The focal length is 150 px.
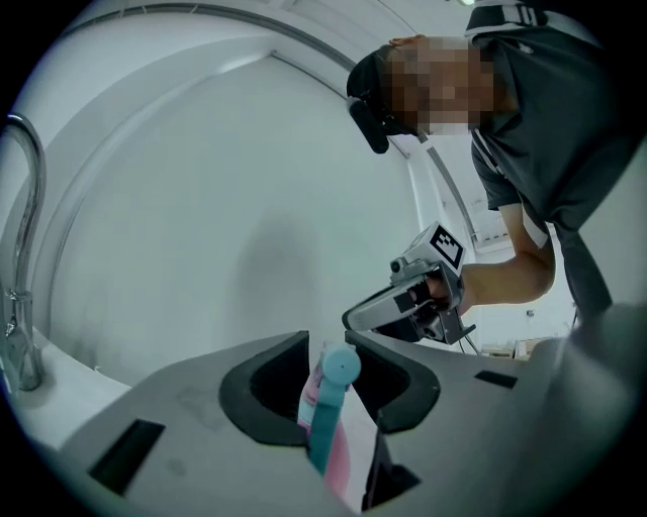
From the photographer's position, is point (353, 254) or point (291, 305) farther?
point (353, 254)

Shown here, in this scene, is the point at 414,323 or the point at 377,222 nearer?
the point at 414,323

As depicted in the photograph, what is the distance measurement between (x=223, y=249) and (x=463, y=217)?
3322 mm

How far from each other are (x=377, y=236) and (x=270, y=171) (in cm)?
52.1

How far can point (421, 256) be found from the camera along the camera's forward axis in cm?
19.4

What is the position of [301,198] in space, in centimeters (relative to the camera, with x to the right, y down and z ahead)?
(-7.9, -20.0, 48.5)

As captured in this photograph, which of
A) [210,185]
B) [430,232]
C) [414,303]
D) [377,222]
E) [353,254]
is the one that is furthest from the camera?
[377,222]

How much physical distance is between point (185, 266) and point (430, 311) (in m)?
0.471

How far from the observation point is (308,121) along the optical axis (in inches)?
23.31

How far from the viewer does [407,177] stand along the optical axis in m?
1.161

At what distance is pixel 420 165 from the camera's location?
3.836ft

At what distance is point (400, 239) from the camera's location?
0.816m

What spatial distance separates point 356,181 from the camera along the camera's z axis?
2.241ft

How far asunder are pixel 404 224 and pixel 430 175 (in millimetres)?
707

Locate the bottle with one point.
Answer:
[327, 410]

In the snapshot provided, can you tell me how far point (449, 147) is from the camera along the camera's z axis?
1.192 m

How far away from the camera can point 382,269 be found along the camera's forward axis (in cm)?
66.4

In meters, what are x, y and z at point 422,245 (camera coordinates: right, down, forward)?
(0.128, -0.017, 0.183)
